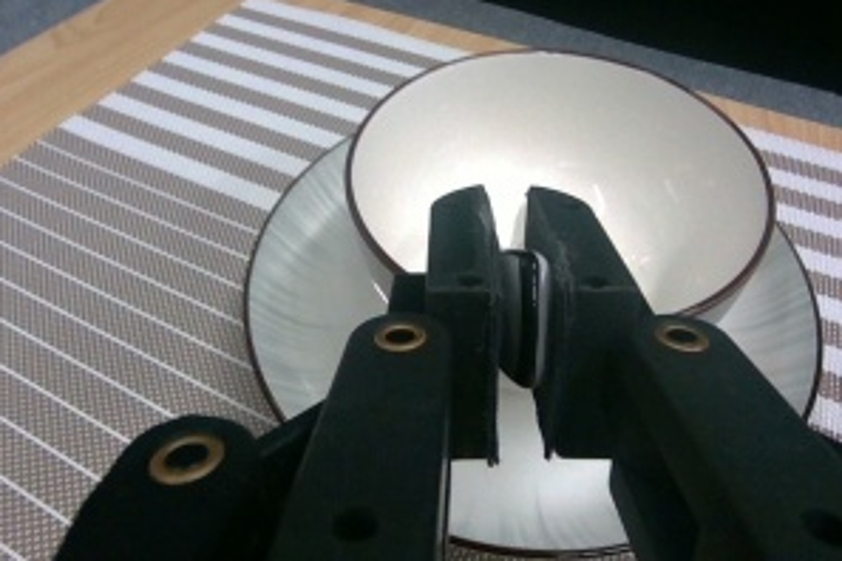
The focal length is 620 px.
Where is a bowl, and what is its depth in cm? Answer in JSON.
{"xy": [511, 120], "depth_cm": 21.0}
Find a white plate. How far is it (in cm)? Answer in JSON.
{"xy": [534, 505], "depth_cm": 16.8}
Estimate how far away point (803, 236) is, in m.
0.249
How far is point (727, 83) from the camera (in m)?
1.237
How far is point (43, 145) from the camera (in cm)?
29.0
